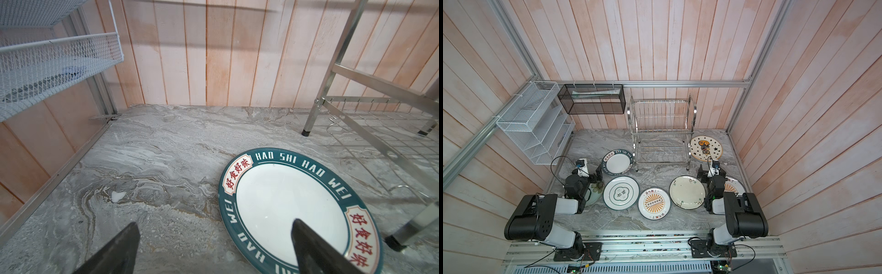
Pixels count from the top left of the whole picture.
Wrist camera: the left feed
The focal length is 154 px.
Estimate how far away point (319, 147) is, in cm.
33.4
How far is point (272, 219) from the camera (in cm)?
20.6
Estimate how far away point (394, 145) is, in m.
0.349
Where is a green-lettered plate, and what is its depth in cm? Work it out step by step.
Position in the image: (284, 208)
Edge pixels: (219, 210), (369, 210)
Apparent size = 369 − 219 = 150 px
Physical size ≈ 19.5 cm
Distance from the camera = focal length × physical size / apparent size = 154 × 19.5 / 150 = 20.0 cm
